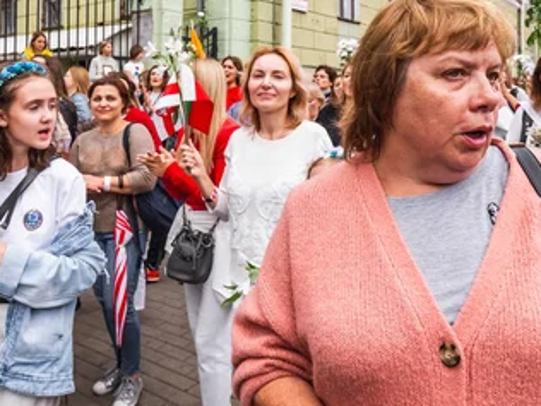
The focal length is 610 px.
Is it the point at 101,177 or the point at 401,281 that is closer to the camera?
the point at 401,281

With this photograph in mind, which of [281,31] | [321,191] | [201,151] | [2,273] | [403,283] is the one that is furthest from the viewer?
[281,31]

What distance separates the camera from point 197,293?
353 centimetres

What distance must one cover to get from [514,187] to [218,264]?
2.00 m

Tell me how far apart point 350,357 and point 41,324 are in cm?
145

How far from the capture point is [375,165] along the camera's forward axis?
160 cm

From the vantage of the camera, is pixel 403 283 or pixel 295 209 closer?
pixel 403 283

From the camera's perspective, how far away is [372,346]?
4.25 ft

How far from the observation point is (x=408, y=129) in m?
1.49

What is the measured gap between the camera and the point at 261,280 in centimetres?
159

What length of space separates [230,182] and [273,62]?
2.17 ft

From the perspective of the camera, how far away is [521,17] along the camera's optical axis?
2733 centimetres

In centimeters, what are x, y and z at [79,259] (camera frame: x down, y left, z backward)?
(23, 78, -240)

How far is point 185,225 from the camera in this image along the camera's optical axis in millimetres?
3537

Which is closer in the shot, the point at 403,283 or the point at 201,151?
the point at 403,283

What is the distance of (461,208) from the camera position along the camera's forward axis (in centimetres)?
146

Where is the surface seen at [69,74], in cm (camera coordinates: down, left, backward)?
(-171, 267, -780)

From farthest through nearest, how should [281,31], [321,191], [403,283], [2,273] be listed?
[281,31]
[2,273]
[321,191]
[403,283]

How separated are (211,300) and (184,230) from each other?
0.46 metres

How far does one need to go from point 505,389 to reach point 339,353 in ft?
1.10

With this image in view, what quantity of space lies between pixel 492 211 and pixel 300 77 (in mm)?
1903

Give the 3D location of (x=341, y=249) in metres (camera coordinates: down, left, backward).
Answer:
(0.11, -0.16, -1.41)

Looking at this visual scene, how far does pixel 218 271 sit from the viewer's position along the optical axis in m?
3.25
